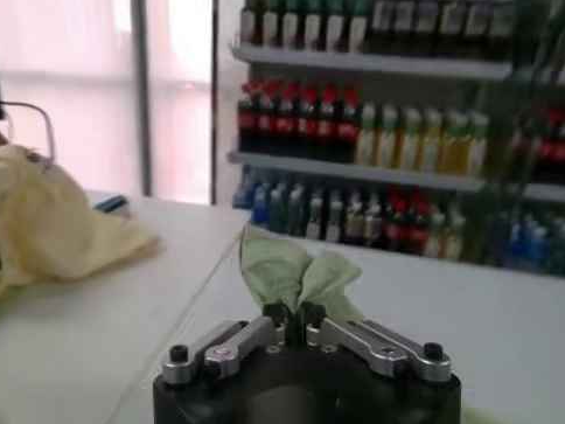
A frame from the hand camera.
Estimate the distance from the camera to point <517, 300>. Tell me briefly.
Maybe 1.7ft.
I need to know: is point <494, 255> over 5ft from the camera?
No.
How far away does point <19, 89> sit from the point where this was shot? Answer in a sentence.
The depth is 7.1ft.
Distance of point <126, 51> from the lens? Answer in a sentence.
The camera is 6.6ft from point <126, 51>.
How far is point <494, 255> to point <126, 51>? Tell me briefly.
Roughly 6.4ft.
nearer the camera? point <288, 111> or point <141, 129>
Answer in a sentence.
That's point <288, 111>.
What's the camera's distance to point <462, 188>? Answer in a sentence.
I'd say 4.3ft.
